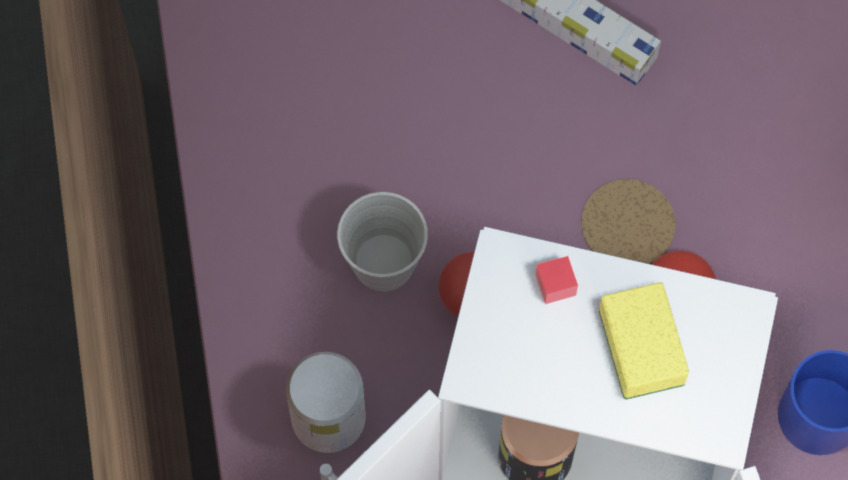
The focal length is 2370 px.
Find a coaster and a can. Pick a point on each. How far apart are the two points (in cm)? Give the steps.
Coaster: pixel (628, 221), depth ≈ 244.5 cm
Can: pixel (535, 450), depth ≈ 224.7 cm
Gap in the image plane ≈ 24.2 cm
Depth gap = 244.5 - 224.7 = 19.8 cm
Distance = sqrt(gap in the image plane^2 + depth gap^2) = sqrt(24.2^2 + 19.8^2) = 31.3 cm
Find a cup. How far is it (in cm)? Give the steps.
Pixel: (382, 239)
Edge pixels: (360, 279), (401, 196)
Size in pixels = sqrt((401 - 360)^2 + (279 - 196)^2) = 93 px
Actual size ≈ 9.4 cm
Distance = focal length * actual size / size in pixels = 2370 * 9.4 / 93 = 239.5 cm
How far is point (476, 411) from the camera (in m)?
2.374
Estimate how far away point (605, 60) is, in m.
2.494
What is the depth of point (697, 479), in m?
2.351
